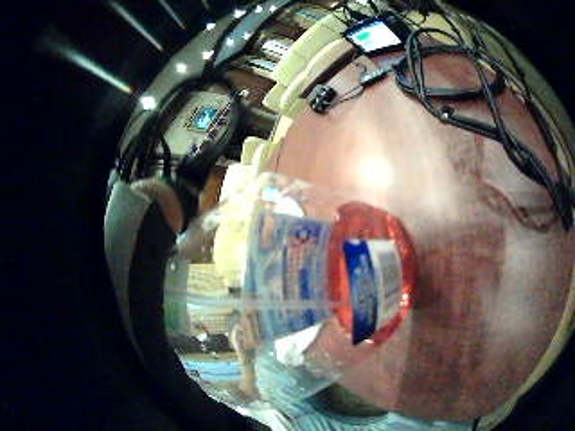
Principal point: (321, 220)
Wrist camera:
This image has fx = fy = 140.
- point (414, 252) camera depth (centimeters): 10.7
